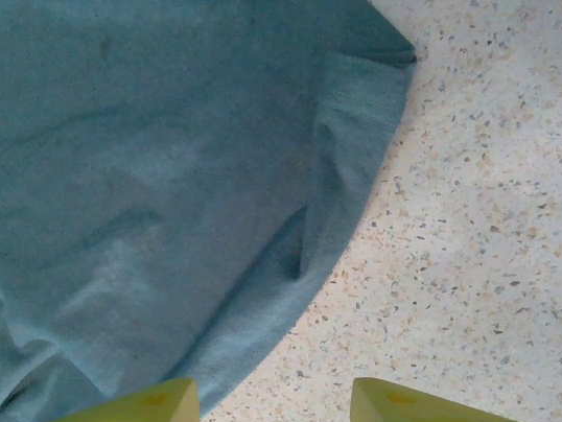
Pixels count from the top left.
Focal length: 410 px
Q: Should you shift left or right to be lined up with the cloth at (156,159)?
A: left
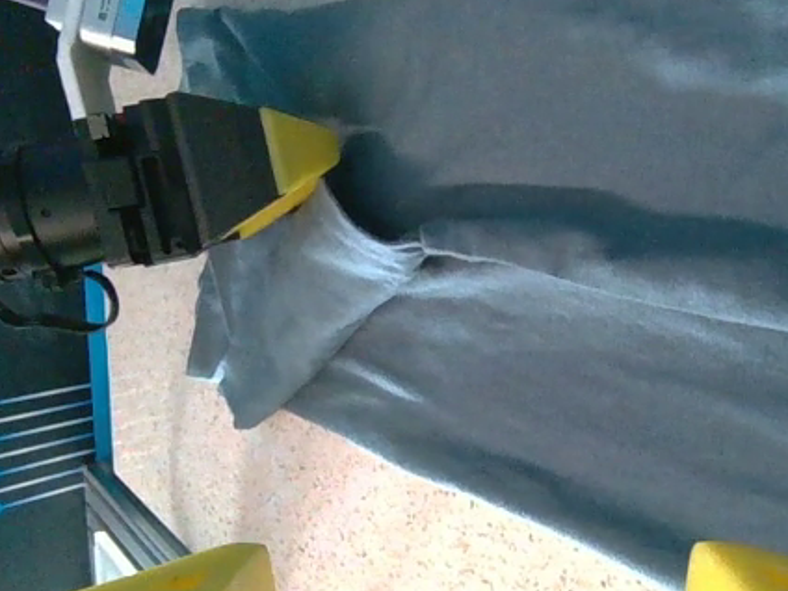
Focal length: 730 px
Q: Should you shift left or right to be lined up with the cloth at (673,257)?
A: right
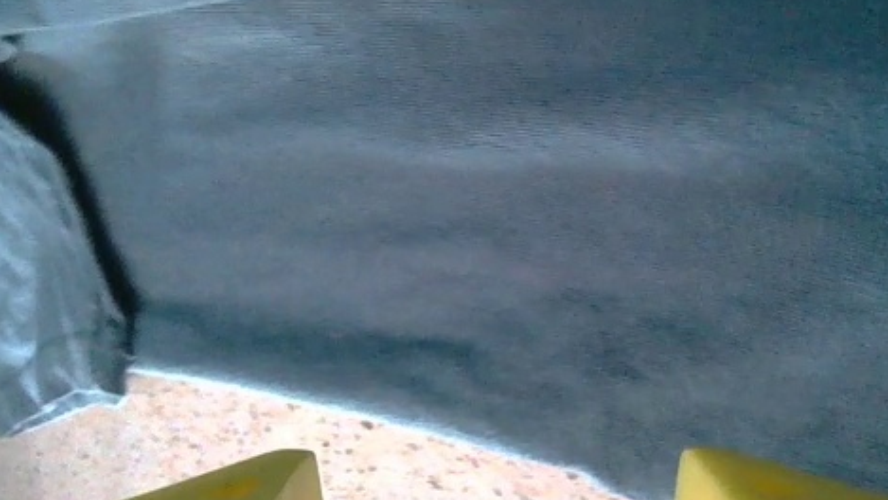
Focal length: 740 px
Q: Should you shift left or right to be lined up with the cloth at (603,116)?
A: right
